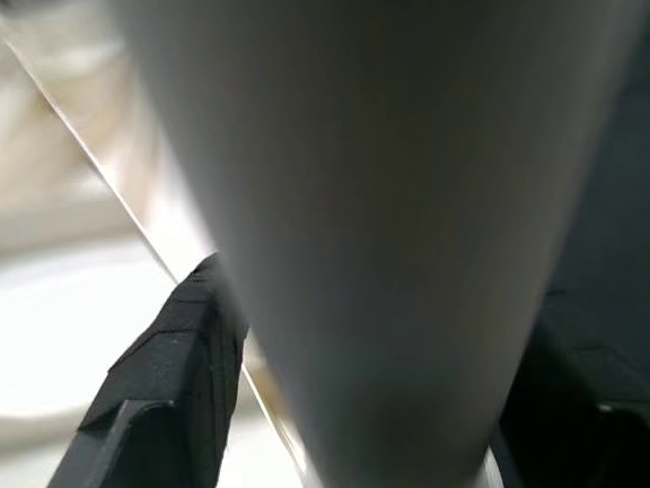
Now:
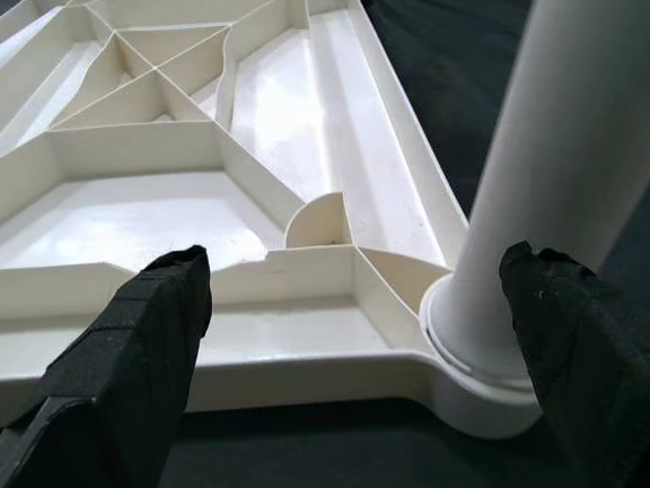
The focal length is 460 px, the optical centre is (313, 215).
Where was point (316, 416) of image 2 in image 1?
out of view
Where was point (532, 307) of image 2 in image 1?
on the gripper
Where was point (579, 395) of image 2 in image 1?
on the gripper
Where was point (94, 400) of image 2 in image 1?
on the gripper
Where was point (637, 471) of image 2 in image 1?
on the gripper
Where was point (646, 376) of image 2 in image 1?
on the gripper
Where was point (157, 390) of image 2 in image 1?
on the gripper
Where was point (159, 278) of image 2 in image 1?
on the gripper
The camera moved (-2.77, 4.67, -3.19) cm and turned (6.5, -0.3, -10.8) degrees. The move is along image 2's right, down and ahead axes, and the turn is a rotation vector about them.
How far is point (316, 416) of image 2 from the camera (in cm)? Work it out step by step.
Match in image 1: out of view, so can't triangulate
Depth by eye ≈ 15.9 cm
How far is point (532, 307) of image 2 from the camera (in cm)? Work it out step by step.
Match in image 1: it moves with the camera, so can't triangulate
Depth by eye ≈ 8.8 cm
